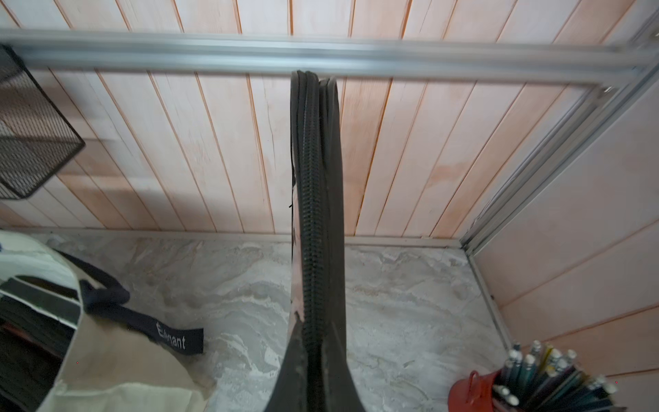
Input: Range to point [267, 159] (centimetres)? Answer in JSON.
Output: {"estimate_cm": 41.3}
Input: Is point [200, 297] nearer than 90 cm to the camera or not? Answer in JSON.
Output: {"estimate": true}
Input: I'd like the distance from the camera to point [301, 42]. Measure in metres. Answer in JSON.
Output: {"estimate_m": 0.277}
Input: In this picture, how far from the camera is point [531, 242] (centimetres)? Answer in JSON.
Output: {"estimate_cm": 43.1}
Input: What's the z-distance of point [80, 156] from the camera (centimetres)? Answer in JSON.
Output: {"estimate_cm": 44.2}
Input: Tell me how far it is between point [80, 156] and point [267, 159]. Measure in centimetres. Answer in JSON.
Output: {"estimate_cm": 36.8}
